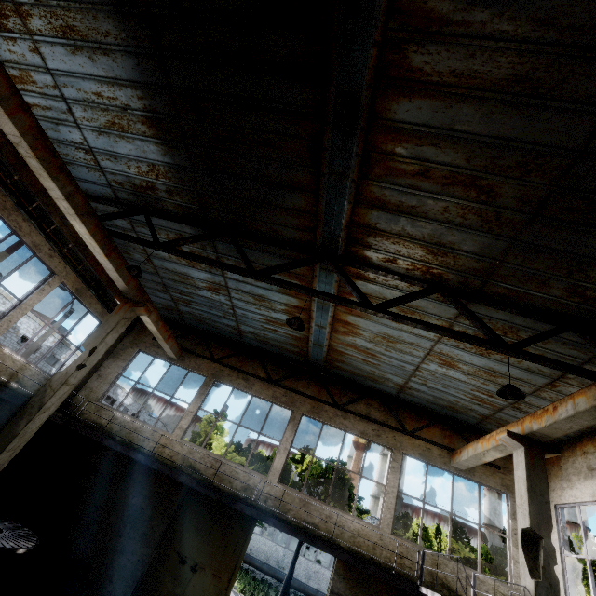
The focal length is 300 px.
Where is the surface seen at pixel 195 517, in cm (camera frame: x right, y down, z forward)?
(-357, 762, 1035)

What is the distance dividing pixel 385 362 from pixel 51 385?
34.1 ft

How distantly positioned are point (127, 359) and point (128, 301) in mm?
4923

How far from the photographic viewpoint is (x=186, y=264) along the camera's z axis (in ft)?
34.9

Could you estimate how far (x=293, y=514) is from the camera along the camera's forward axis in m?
10.2

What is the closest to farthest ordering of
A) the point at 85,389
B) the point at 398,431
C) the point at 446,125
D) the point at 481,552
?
the point at 446,125
the point at 398,431
the point at 85,389
the point at 481,552

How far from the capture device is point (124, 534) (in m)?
9.83

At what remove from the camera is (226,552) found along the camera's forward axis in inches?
385

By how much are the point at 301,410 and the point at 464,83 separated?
11.3 metres

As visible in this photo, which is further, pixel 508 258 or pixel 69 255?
pixel 69 255

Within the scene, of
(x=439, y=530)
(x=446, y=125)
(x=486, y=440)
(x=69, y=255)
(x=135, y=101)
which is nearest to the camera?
(x=446, y=125)

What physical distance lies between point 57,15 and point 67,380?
27.5ft

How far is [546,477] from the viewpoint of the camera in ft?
23.0

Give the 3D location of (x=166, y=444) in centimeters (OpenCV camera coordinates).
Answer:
(-507, 565, 1148)

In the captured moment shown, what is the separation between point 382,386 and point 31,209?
44.6ft

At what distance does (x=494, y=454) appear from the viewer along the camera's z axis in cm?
903

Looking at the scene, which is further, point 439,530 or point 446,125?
point 439,530

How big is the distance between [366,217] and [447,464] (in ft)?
32.9

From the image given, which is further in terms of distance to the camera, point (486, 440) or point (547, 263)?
point (486, 440)

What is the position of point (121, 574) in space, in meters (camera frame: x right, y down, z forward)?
(-5.47, 8.56, 9.23)

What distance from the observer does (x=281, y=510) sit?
33.6 ft

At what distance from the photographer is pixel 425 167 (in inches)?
212

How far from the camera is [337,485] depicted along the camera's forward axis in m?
23.7
